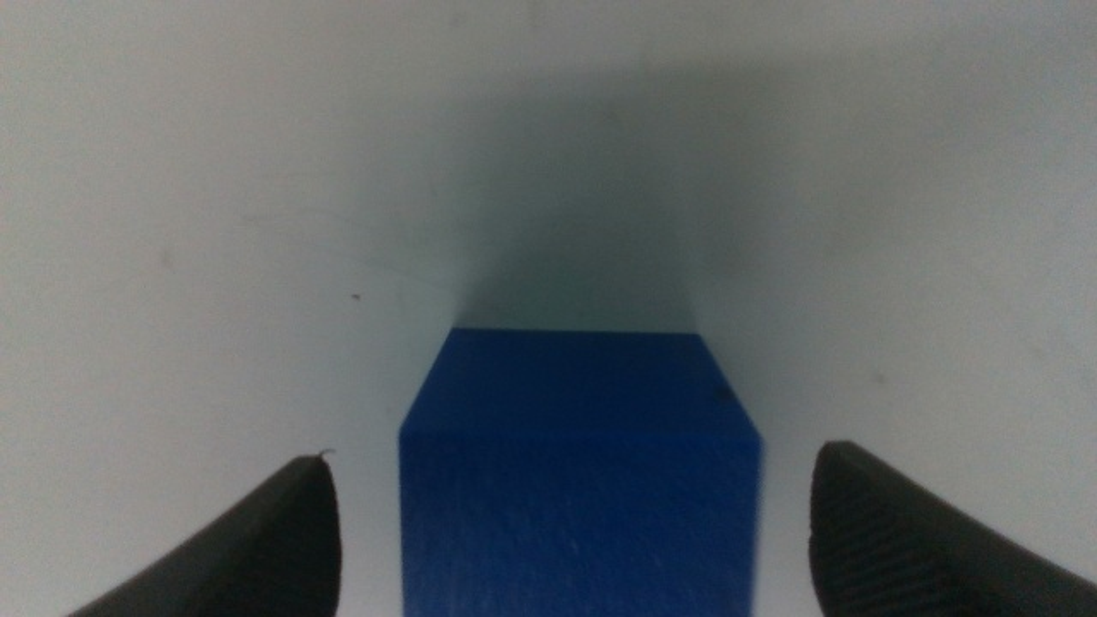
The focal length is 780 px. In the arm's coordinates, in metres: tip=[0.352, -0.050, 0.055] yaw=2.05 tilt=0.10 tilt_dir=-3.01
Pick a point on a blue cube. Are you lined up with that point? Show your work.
Blue cube: pixel (581, 467)
Where the gripper would land: (573, 511)
Gap right in the image ~ 0.001 m
Gap up in the image ~ 0.012 m
Image right, in the arm's axes = (cos(yaw), sin(yaw)) = (cos(2.05), sin(2.05)) = (-0.461, 0.887)
Image up, in the arm's axes = (-sin(yaw), cos(yaw)) = (-0.887, -0.461)
Move = gap right * image right + gap up * image up = 0.001 * (-0.461, 0.887) + 0.012 * (-0.887, -0.461) = (-0.011, -0.005) m
Target = tip + move = (0.352, -0.050) + (-0.011, -0.005) = (0.341, -0.055) m
Length of the move = sqrt((-0.011)**2 + (-0.005)**2) = 0.012 m
Lined up (within 0.02 m)? 0.012 < 0.02, so yes
